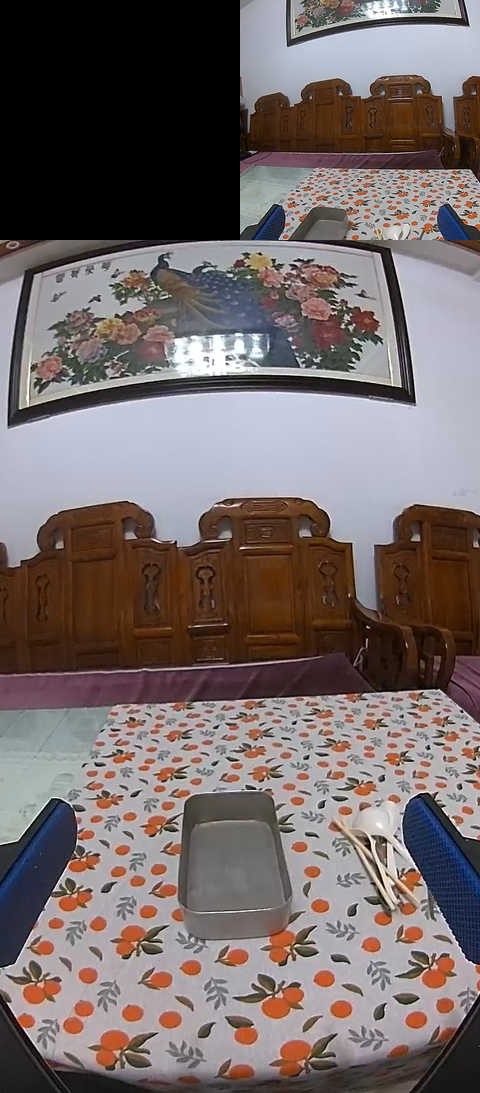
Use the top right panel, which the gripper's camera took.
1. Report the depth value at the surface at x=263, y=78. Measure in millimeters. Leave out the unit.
1999
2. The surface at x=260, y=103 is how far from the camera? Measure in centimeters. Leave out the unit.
200.4
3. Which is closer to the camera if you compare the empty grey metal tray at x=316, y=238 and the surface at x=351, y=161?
empty grey metal tray at x=316, y=238
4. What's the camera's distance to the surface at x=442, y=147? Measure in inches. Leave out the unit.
55.0
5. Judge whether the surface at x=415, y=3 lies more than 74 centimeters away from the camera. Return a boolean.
true
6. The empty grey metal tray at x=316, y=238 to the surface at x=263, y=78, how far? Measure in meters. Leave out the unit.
2.041
